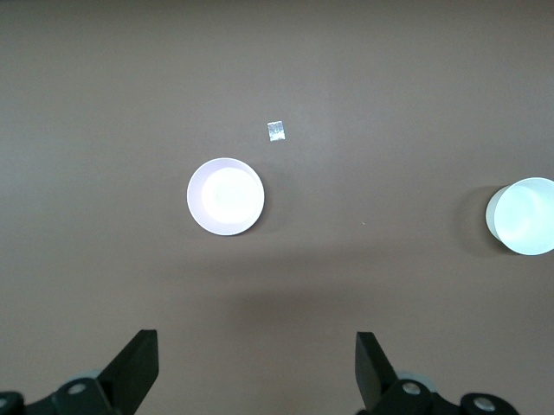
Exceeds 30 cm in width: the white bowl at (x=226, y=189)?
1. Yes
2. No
2.
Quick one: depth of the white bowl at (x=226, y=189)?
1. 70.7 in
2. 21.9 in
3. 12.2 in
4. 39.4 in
2.
